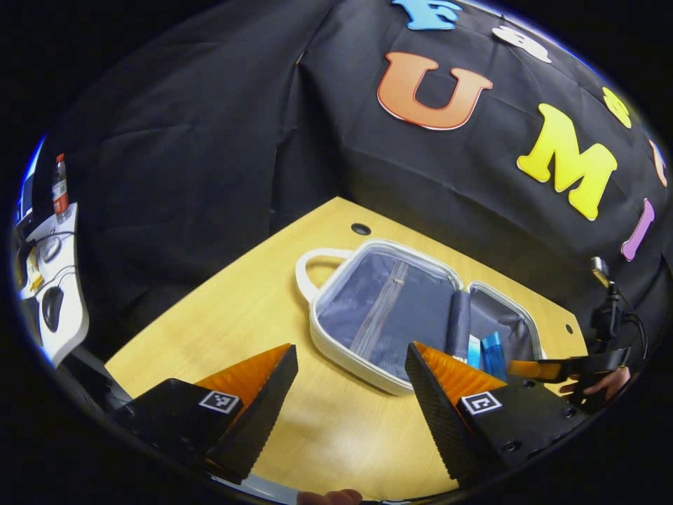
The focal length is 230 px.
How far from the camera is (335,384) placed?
0.232 m

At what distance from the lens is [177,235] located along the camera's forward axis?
0.565 meters

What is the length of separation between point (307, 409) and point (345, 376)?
7.2 centimetres

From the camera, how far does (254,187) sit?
0.608 metres

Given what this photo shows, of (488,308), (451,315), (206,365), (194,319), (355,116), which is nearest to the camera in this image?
(206,365)

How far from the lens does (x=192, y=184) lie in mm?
500

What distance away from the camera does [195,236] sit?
60.5 cm

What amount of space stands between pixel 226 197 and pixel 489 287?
0.716m

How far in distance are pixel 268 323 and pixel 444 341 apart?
9.64 inches

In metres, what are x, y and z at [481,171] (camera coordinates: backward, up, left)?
(-0.455, 0.245, -0.374)

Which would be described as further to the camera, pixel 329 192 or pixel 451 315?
pixel 329 192

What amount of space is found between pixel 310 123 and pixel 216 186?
1.097 ft

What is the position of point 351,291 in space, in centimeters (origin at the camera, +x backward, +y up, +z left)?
(-30.3, -6.1, -2.0)

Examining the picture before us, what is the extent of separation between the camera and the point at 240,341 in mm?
242

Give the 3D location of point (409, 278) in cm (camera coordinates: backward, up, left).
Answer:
(-36.0, -4.9, -12.2)

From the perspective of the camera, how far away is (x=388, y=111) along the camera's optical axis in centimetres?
47.1

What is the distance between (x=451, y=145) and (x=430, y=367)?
22.81 inches

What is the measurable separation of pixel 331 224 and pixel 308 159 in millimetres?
269

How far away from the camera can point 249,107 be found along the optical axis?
0.446 m

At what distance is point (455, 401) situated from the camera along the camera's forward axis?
6.4 cm

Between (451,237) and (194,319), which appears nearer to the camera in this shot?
(194,319)

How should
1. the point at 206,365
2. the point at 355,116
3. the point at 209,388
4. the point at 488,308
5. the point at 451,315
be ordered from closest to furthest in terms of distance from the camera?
1. the point at 209,388
2. the point at 206,365
3. the point at 451,315
4. the point at 488,308
5. the point at 355,116

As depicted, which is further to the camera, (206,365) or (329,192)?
(329,192)
